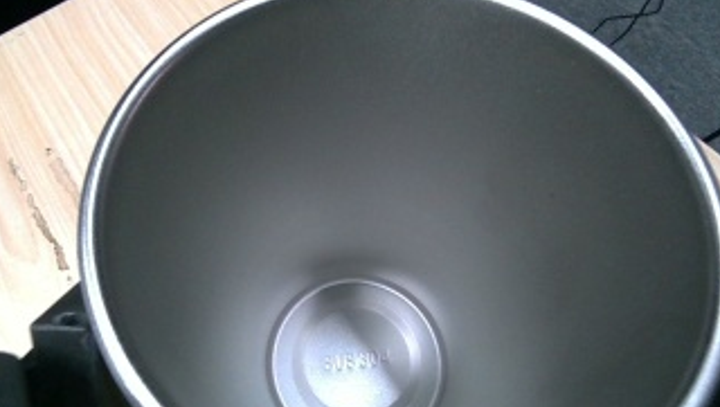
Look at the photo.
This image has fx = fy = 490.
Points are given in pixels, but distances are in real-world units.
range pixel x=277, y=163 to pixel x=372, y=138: 0.8 inches
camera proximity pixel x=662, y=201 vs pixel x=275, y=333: Pixel x=662, y=201
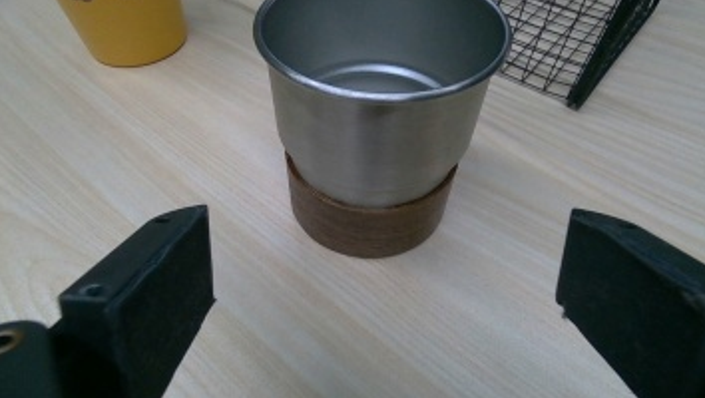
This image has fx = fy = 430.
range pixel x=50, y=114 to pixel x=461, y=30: 8.4 inches
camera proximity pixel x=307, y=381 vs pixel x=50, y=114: Pixel x=307, y=381
